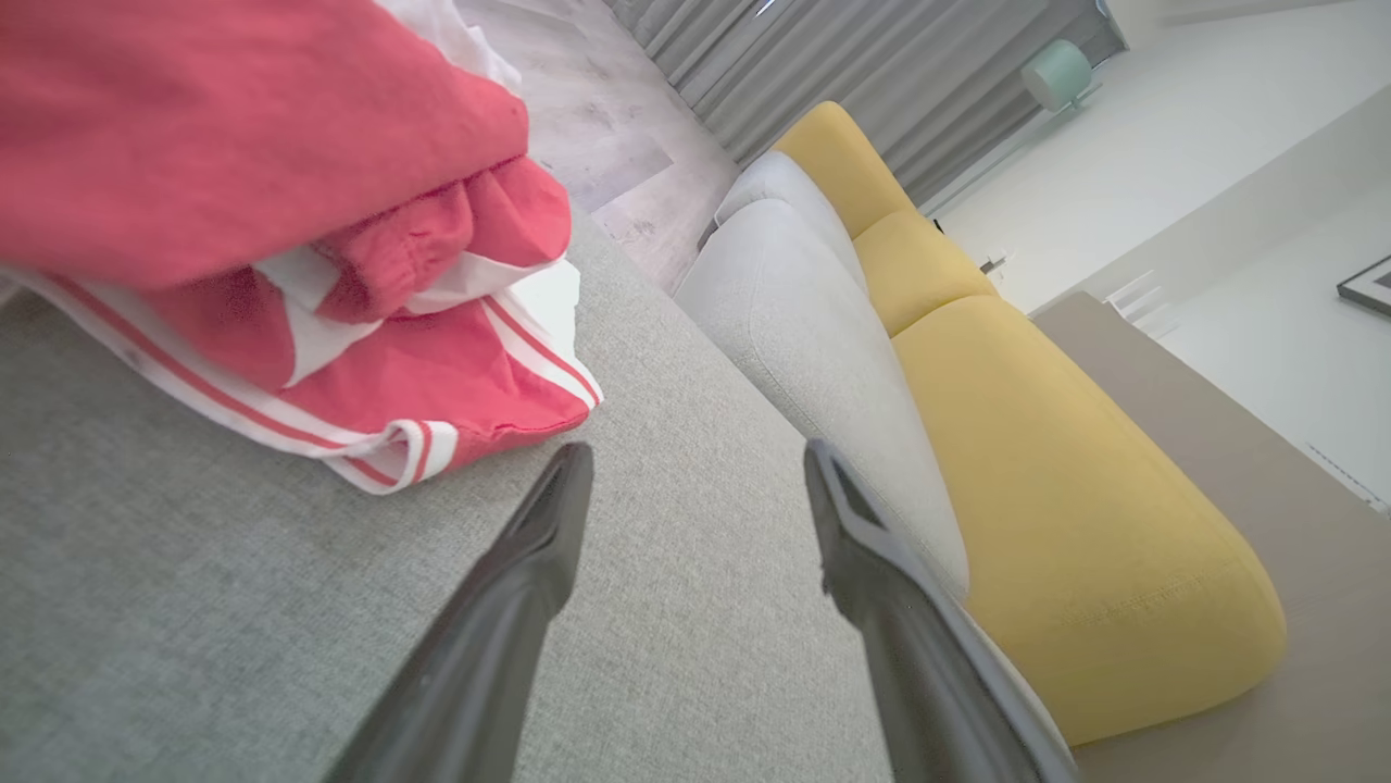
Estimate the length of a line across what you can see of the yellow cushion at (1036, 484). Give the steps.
True span: about 110.4 cm
Edges: (914, 324), (1207, 707)
Apparent span = sqrt((1207 - 914)^2 + (707 - 324)^2) = 482 px
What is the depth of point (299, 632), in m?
0.12
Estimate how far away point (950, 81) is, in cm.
299.9
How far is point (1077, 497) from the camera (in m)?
0.83
